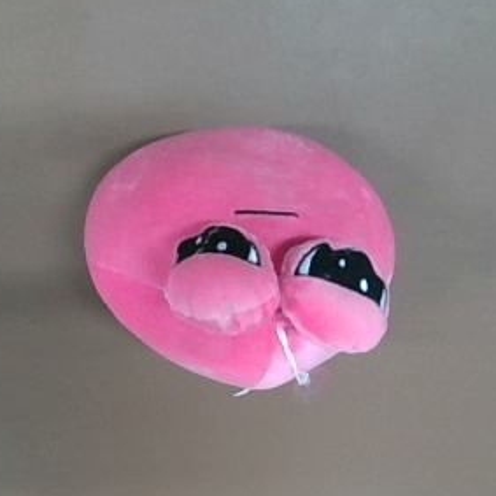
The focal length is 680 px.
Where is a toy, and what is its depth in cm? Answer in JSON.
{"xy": [239, 244], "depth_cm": 31.4}
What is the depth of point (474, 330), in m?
0.505
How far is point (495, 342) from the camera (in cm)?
50.9
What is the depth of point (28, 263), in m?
0.487
